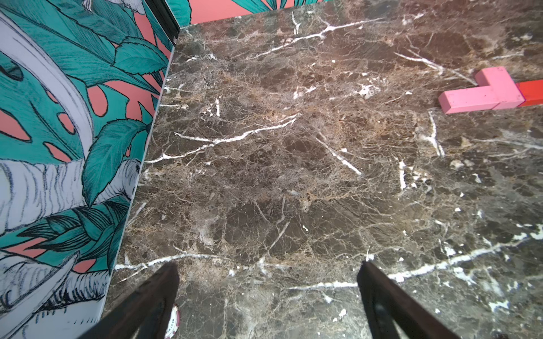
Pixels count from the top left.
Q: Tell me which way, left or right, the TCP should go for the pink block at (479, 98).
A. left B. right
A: B. right
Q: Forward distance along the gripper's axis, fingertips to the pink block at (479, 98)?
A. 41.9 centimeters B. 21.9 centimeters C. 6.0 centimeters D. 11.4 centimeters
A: B. 21.9 centimeters
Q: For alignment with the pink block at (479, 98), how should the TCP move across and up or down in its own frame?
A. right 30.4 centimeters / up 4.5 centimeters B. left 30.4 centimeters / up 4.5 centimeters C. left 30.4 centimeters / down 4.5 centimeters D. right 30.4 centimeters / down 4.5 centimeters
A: A. right 30.4 centimeters / up 4.5 centimeters
